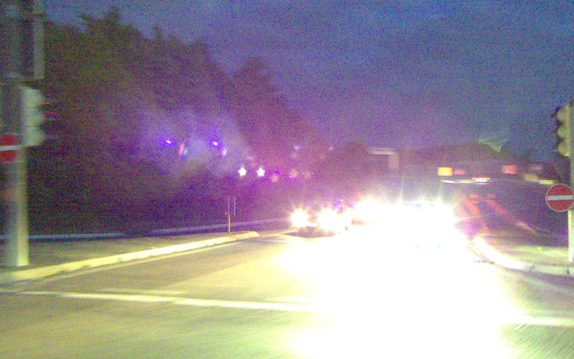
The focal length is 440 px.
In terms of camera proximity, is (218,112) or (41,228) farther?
(218,112)

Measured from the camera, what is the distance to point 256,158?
1509 inches

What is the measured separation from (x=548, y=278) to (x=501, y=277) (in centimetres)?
90

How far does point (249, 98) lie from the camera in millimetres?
47041

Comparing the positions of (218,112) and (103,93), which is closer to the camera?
(103,93)

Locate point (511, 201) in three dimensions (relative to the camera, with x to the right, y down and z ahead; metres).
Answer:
(20.21, 1.90, 38.04)

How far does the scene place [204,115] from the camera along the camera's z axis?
35039 millimetres

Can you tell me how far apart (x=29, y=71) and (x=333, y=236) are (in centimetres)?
1114

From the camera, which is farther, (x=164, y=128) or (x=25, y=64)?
(x=164, y=128)

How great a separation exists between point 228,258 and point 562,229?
49.5ft

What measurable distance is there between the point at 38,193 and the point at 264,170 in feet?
58.3

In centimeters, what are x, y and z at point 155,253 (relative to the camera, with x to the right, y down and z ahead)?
(-344, 187, 1169)

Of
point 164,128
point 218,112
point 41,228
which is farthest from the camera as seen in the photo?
point 218,112

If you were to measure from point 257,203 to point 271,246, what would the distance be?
24.7m

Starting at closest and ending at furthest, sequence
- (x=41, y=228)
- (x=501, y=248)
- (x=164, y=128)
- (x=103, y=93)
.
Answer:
(x=501, y=248), (x=41, y=228), (x=164, y=128), (x=103, y=93)

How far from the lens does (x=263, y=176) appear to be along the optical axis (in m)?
38.1

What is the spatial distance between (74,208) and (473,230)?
20.7 meters

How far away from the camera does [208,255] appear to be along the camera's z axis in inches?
460

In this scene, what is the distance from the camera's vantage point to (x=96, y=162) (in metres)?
25.3

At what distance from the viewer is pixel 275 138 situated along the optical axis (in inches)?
1627

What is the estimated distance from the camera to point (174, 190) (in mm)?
29579

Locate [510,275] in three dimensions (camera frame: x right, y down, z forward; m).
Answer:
(4.53, 1.87, 8.54)

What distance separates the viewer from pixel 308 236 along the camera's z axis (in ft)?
54.8
